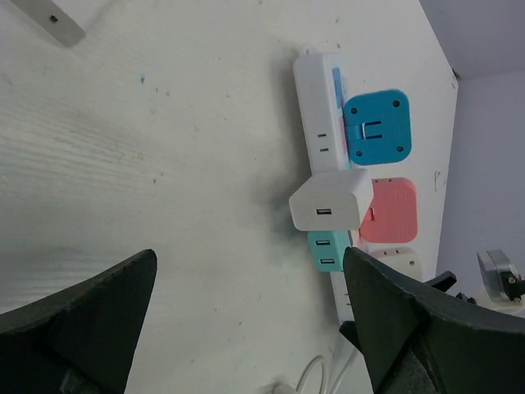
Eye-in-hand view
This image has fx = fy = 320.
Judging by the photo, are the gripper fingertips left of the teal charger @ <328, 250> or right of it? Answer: left
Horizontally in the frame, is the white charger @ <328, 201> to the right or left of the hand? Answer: right
